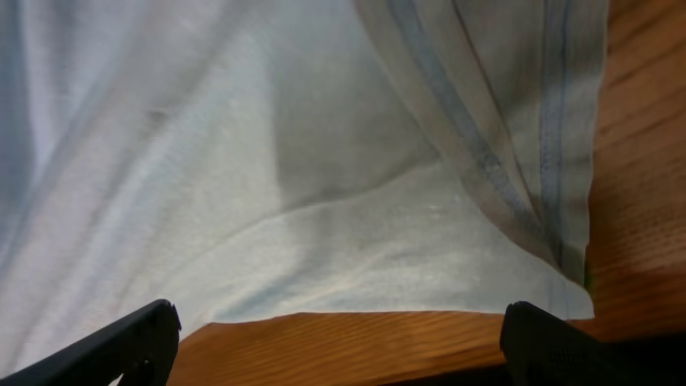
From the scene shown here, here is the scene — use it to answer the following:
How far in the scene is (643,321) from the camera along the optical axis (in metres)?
0.158

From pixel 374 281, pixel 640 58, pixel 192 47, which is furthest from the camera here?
pixel 374 281

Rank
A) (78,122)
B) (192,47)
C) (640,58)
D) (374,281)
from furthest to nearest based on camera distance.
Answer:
(374,281), (78,122), (192,47), (640,58)

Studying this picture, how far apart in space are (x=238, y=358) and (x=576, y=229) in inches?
10.20

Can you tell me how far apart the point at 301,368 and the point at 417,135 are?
8.67 inches

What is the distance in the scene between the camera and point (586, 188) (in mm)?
124

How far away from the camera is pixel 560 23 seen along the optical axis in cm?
9.4

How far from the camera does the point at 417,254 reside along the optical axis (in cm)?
16.2

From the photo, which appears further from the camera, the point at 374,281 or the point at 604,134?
the point at 374,281

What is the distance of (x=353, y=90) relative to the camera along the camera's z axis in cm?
11.8

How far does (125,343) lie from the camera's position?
0.072 metres

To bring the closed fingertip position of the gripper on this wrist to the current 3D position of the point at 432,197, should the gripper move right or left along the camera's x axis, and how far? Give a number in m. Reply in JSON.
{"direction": "right", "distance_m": 0.037}

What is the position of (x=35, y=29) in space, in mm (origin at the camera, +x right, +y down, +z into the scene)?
(-110, -58, 124)

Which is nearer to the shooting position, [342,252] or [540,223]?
[540,223]

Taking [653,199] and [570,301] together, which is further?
[570,301]

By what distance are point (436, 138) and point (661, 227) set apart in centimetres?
9.1

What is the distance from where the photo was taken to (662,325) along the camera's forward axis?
150mm

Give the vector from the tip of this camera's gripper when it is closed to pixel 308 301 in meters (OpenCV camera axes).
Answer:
(-0.019, 0.030, 0.110)

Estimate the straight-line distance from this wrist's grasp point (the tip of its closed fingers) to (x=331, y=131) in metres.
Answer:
0.067

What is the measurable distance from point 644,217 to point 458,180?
0.068 metres

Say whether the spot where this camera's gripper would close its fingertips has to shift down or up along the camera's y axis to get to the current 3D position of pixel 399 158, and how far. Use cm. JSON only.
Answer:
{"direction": "up", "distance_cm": 4.7}

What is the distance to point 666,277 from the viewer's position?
0.142 meters

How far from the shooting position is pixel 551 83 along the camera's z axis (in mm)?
104

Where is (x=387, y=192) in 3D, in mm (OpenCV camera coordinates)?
(19, 0, 143)

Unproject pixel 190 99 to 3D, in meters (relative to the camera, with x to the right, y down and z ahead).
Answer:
(-0.056, -0.035, 0.130)

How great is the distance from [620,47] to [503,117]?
1.33 inches

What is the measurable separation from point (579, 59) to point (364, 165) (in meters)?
0.075
